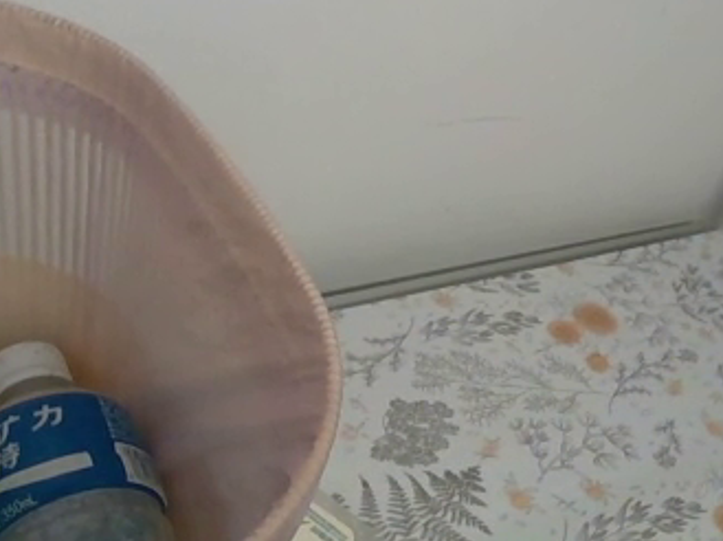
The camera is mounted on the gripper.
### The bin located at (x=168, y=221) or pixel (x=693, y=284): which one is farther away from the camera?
Pixel (x=693, y=284).

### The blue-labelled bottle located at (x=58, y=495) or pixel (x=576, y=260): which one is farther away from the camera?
Pixel (x=576, y=260).

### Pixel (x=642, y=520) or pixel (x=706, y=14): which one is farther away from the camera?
Pixel (x=706, y=14).

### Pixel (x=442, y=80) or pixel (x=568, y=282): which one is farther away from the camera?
Pixel (x=568, y=282).

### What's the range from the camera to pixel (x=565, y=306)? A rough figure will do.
74 centimeters.

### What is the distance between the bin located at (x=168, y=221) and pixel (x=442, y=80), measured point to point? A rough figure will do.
40 centimeters.

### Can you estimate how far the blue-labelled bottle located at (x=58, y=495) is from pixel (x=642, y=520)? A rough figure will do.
41 centimeters.

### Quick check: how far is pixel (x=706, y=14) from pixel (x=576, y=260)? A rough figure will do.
25 centimeters.

